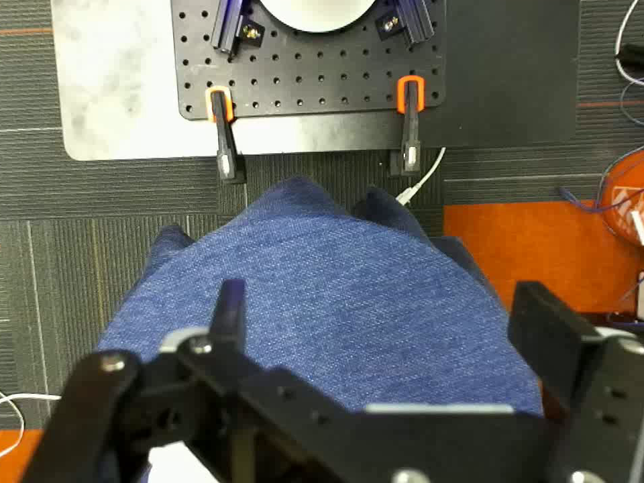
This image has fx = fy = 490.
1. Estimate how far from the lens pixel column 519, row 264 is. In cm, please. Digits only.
133
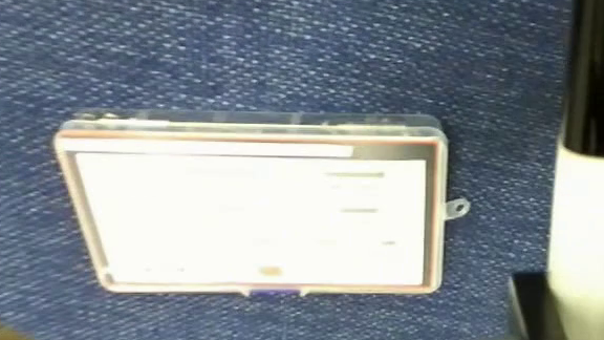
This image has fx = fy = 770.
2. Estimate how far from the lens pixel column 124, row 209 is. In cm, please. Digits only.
38
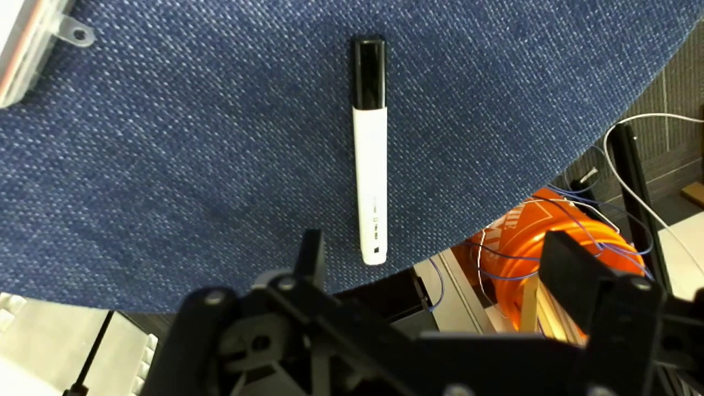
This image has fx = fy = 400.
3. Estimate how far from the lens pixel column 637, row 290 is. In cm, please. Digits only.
11
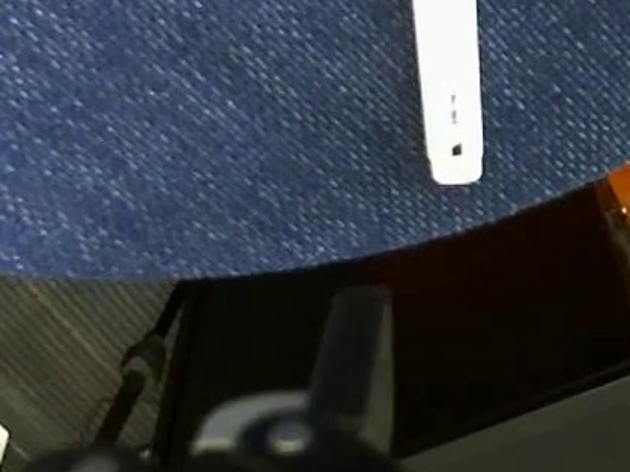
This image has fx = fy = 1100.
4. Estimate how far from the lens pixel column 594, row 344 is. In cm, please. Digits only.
86
